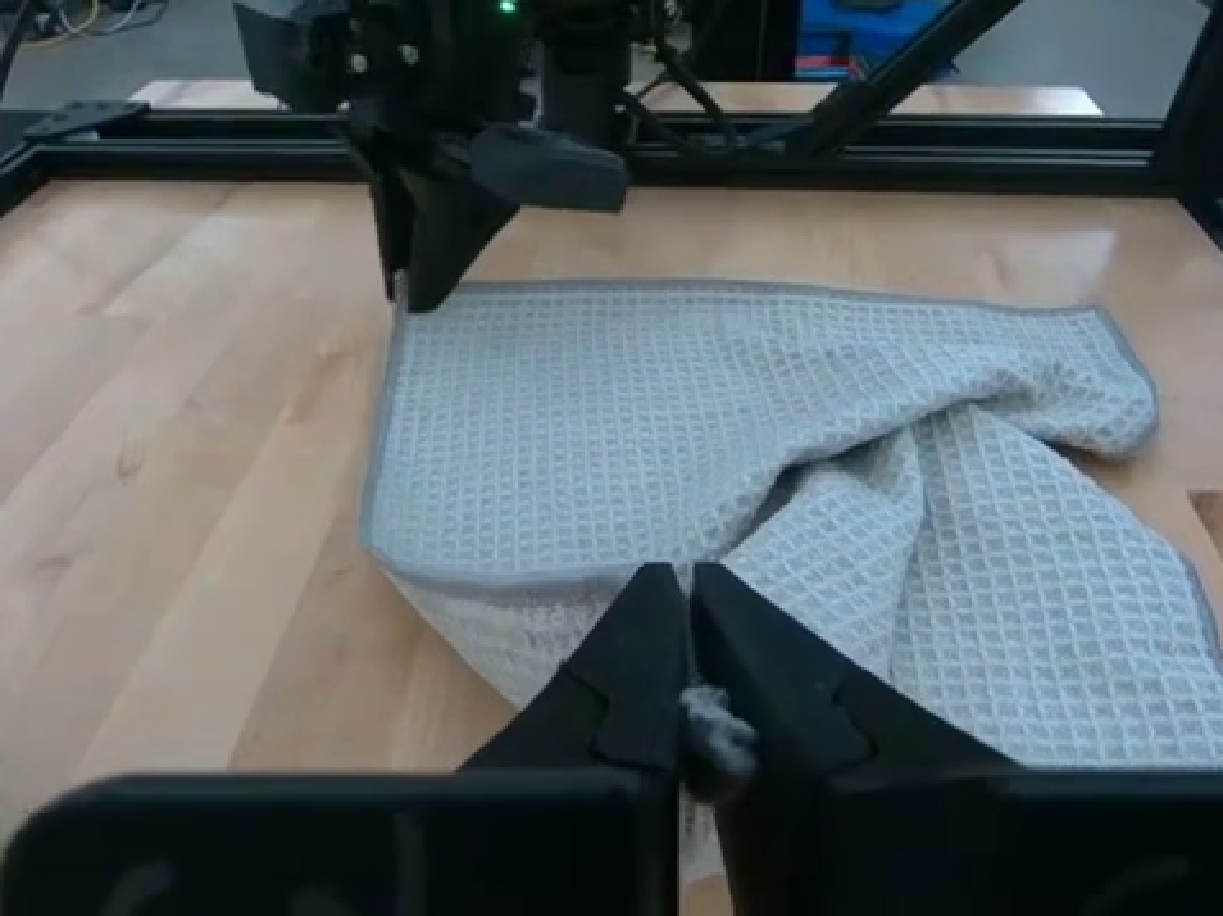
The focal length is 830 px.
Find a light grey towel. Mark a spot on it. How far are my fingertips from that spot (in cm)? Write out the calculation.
Where the fingertips would meet: pixel (686, 608), depth ≈ 11.0 cm
Light grey towel: pixel (752, 419), depth ≈ 33.8 cm
Ahead = object depth − fingertip depth = 33.8 − 11.0 = 22.8 cm
Right of the fingertips ≈ 4.8 cm
Down from the fingertips ≈ -3.7 cm
Total distance = √(ahead² + right² + down²) = √(22.8² + 4.8² + (-3.7)²) = 23.6 cm
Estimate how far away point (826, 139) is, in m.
0.486
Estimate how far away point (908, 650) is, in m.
0.260
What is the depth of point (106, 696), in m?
0.268
